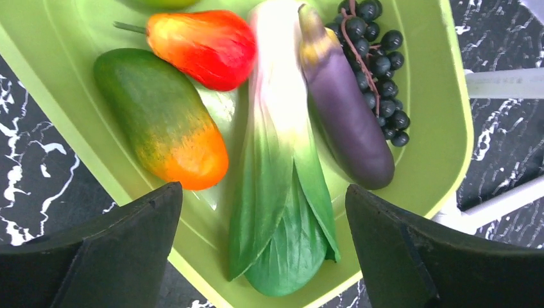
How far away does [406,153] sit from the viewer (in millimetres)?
307

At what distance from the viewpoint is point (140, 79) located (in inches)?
7.40

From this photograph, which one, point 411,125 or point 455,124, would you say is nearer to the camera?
point 455,124

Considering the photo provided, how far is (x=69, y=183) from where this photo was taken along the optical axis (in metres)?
0.23

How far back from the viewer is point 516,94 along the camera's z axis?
239 millimetres

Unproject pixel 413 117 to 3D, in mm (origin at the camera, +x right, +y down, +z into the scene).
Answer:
(155, -41, 292)

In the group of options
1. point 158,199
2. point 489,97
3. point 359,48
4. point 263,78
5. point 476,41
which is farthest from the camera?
point 476,41

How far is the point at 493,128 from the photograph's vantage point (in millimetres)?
381

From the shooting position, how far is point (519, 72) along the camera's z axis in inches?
9.19

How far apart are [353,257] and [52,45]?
0.28 metres

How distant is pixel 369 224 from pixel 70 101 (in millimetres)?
177

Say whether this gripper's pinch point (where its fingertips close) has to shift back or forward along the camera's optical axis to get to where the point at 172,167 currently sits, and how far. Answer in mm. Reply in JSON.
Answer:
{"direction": "forward", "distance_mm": 44}

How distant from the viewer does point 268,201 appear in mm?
214

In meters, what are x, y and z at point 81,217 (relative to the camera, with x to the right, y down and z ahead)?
(-0.159, 0.052, 0.236)

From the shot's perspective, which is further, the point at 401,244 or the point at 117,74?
the point at 117,74

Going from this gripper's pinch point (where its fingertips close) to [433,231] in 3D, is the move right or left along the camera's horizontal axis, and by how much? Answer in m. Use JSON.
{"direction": "right", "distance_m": 0.053}

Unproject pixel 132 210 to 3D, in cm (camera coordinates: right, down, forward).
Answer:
(-5.0, 2.0, 10.2)

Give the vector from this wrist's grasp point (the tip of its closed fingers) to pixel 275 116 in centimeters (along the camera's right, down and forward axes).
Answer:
(0.9, -4.9, 6.7)

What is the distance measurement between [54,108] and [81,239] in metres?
0.11

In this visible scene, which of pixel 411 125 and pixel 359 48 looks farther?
pixel 411 125

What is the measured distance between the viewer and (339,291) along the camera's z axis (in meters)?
0.24

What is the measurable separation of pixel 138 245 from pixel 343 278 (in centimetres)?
19.8

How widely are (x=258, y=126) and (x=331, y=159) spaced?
0.11 m

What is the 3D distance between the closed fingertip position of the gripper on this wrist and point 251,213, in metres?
0.08

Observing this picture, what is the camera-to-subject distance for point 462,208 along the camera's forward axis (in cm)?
39.3

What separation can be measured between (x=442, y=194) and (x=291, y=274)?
0.16 meters

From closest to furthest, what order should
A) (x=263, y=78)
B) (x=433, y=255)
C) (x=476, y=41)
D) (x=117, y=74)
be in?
(x=433, y=255) < (x=117, y=74) < (x=263, y=78) < (x=476, y=41)
